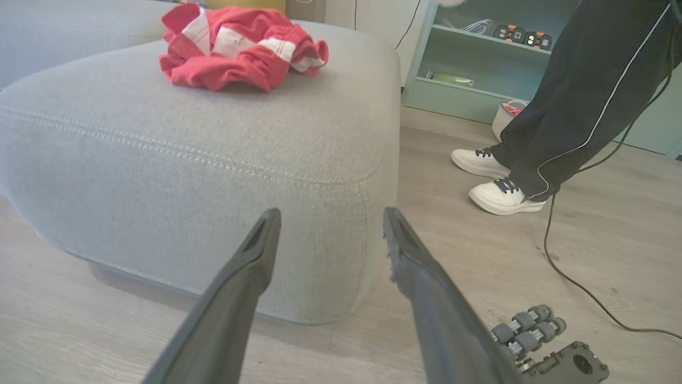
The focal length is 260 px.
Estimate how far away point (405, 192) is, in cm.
85.1
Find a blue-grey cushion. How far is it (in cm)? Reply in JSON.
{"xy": [147, 163], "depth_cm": 26.4}
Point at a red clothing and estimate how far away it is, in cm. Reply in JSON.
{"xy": [233, 43], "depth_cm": 31.8}
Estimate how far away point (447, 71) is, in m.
1.483
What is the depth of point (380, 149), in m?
0.330
